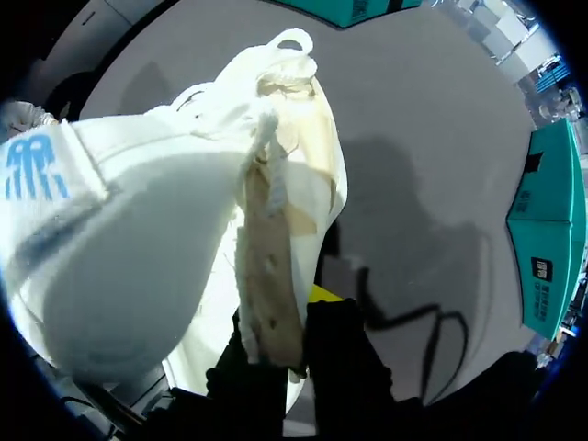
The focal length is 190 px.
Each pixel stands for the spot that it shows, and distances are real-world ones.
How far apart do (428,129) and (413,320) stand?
0.802ft

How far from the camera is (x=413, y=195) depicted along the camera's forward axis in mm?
192

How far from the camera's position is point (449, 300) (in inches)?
7.24

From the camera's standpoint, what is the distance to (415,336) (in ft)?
0.62

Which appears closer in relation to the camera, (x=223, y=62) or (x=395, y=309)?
(x=395, y=309)

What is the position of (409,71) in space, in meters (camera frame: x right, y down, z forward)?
(0.159, -0.200, 0.190)

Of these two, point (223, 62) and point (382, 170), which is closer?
point (382, 170)

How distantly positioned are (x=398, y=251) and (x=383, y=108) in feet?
0.55

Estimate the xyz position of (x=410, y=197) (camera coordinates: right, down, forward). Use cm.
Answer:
(12.6, -1.5, 19.3)

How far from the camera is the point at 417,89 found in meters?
0.19

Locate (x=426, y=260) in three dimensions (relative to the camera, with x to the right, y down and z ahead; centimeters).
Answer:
(15.3, 5.8, 19.0)

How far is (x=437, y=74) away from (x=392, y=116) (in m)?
0.14

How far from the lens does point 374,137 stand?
197mm

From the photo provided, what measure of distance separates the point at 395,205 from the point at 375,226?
3.3 centimetres

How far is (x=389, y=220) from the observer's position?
0.20 metres

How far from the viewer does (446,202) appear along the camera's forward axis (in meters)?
0.19

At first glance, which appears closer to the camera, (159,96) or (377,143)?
(377,143)

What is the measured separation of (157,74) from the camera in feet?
0.76

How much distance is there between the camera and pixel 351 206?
0.656ft

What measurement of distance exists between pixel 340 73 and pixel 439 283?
29.7 centimetres

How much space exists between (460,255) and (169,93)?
0.50 metres
